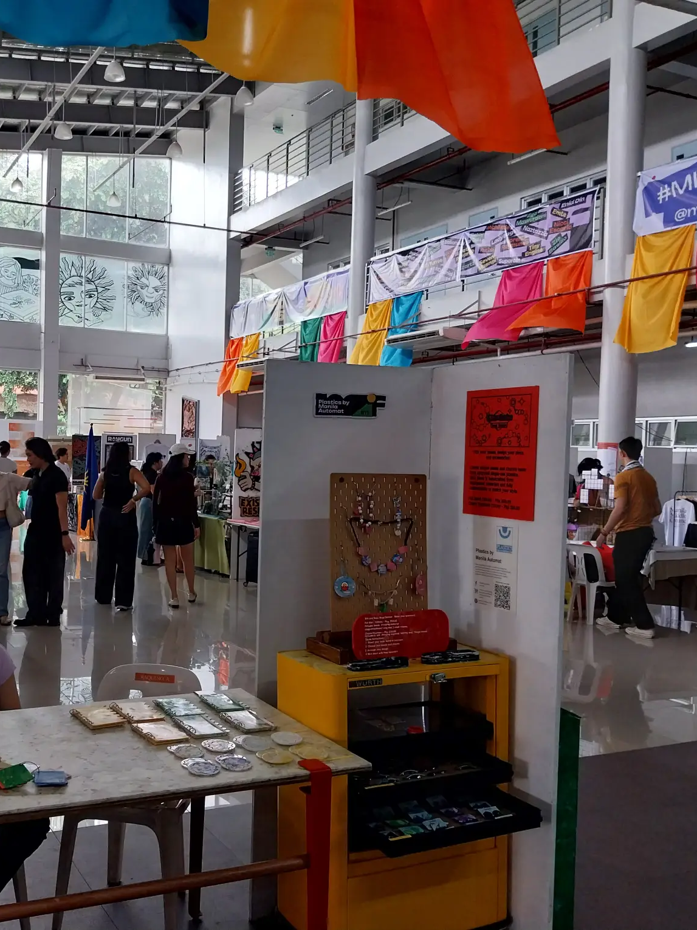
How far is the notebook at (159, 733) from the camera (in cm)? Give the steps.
Edge pixels: (131, 724), (188, 739)
Actual size ≈ 17.1 cm
Size in the image = √((188 - 131)² + (739 - 724)²) = 59 px
Focal length ≈ 930 px
Depth = focal length · actual size / size in the image = 930 · 17.1 / 59 = 269.5 cm
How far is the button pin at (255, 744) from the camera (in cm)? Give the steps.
Edge pixels: (233, 740), (272, 743)
Actual size ≈ 11.2 cm
Size in the image = √((272 - 233)² + (743 - 740)²) = 39 px
Depth = focal length · actual size / size in the image = 930 · 11.2 / 39 = 267.1 cm
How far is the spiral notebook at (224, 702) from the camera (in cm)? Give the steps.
Edge pixels: (197, 694), (245, 710)
Actual size ≈ 16.8 cm
Size in the image = √((245 - 197)² + (710 - 694)²) = 51 px
Depth = focal length · actual size / size in the image = 930 · 16.8 / 51 = 306.4 cm
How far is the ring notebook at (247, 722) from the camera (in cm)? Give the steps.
Edge pixels: (220, 713), (274, 728)
Actual size ≈ 17.2 cm
Size in the image = √((274 - 220)² + (728 - 713)²) = 56 px
Depth = focal length · actual size / size in the image = 930 · 17.2 / 56 = 285.6 cm
